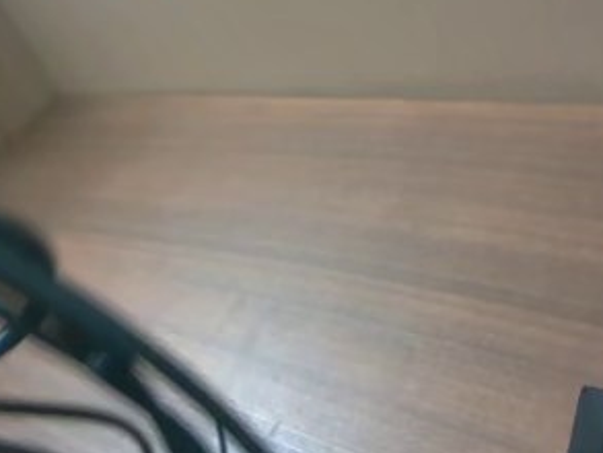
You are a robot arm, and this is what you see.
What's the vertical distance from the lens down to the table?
Roughly 0.399 meters.
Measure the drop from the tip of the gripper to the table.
Roughly 0.321 meters.
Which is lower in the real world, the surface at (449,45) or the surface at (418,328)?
The surface at (418,328).
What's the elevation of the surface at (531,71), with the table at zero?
Roughly 0.027 meters.
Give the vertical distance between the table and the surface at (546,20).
Roughly 0.080 meters.
